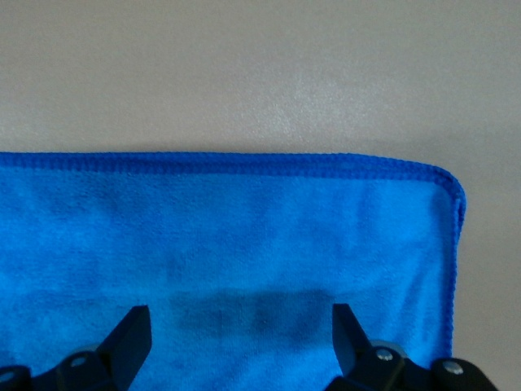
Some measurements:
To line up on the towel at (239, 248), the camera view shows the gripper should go up.
